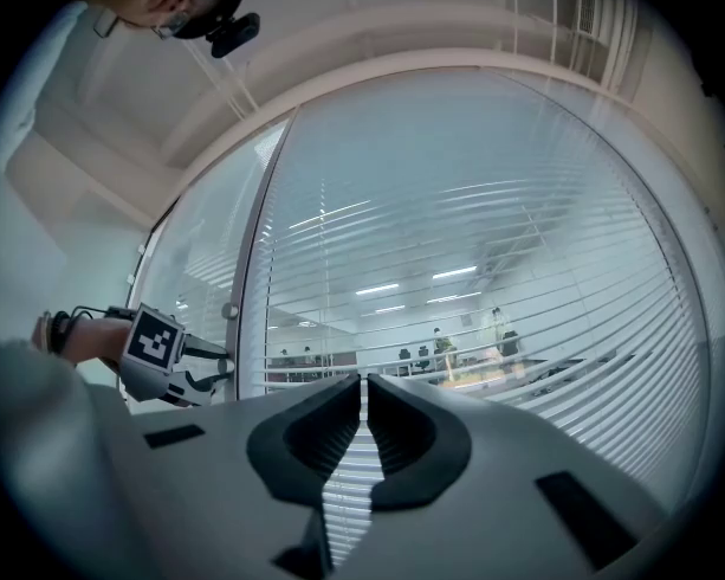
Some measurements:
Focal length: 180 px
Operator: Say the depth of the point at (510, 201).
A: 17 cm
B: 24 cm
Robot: B
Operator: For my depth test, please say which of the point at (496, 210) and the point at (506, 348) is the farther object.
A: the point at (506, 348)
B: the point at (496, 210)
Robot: B
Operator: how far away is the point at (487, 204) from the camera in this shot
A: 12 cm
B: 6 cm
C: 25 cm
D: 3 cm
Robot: C
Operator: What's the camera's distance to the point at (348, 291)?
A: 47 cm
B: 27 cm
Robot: B
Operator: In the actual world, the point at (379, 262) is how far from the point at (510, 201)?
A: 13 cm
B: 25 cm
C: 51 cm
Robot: B
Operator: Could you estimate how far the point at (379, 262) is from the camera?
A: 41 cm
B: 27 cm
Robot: B
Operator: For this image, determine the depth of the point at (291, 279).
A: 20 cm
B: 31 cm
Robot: B
